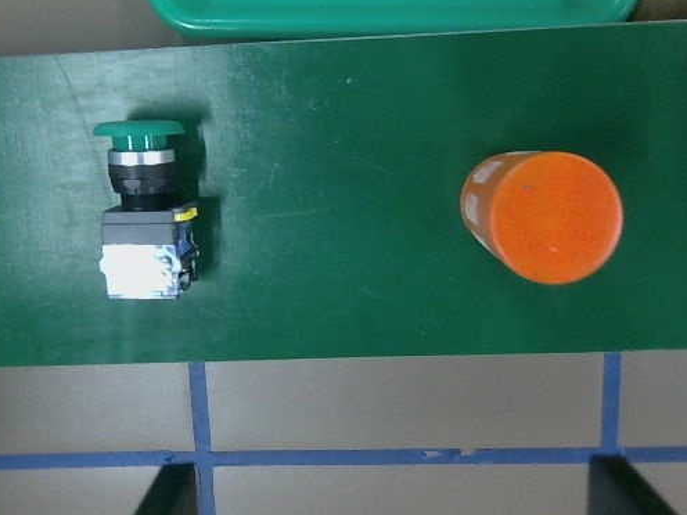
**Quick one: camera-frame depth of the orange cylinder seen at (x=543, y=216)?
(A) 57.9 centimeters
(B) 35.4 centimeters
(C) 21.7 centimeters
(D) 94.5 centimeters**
(C) 21.7 centimeters

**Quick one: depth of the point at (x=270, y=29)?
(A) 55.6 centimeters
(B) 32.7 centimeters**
(B) 32.7 centimeters

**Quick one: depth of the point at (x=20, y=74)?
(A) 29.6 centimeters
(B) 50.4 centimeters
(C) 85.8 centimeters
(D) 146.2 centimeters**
(A) 29.6 centimeters

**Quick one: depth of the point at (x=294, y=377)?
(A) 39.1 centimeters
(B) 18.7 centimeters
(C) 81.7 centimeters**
(A) 39.1 centimeters

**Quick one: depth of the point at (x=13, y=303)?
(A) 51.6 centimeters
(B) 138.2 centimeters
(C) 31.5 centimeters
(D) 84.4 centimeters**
(C) 31.5 centimeters

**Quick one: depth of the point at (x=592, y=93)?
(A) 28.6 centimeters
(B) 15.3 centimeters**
(A) 28.6 centimeters

